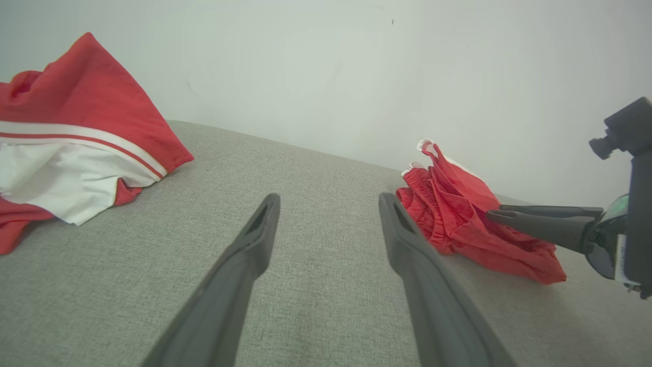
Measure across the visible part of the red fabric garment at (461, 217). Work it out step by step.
Physical span ≈ 18.0 cm
Endpoints: (409, 170), (530, 278)
Apparent span = √((530 − 409)² + (278 − 170)²) = 162 px
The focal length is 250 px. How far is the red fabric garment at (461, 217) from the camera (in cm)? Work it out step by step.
Depth = focal length × physical span / apparent span = 250 × 18.0 / 162 = 27.8 cm
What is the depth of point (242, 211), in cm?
26.0
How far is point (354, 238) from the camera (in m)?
0.26
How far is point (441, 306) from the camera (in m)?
0.06
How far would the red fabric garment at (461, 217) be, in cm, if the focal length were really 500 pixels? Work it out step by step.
Depth = focal length × physical span / apparent span = 500 × 18.0 / 162 = 55.6 cm
